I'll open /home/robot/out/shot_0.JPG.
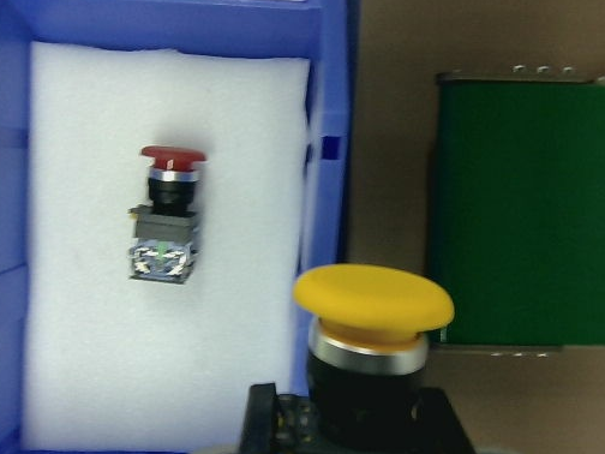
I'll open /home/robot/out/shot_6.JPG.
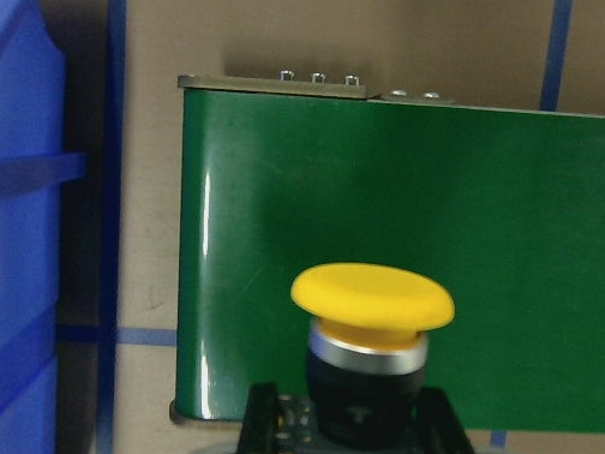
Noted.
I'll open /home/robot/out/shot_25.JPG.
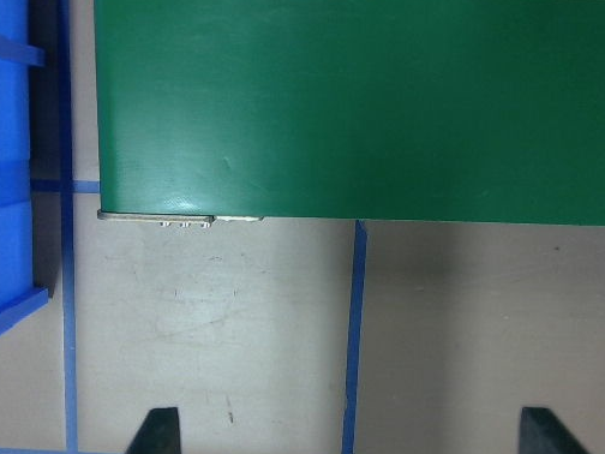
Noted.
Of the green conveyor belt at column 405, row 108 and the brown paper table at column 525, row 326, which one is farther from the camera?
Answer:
The brown paper table is the more distant one.
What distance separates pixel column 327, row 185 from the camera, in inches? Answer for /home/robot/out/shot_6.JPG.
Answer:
I'd say 9.7in.
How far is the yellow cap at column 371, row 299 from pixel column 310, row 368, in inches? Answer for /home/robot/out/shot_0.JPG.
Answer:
It comes to 0.9in.
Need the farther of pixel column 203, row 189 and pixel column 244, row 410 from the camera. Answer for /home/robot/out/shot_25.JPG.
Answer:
That would be pixel column 244, row 410.
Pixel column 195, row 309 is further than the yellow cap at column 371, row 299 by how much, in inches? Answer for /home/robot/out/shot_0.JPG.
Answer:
Roughly 9.0in.
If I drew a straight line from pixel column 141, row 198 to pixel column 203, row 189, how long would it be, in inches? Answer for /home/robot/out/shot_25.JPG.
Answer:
Approximately 1.7in.
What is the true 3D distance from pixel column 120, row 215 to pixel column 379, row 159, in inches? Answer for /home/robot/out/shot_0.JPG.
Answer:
They're about 6.9in apart.
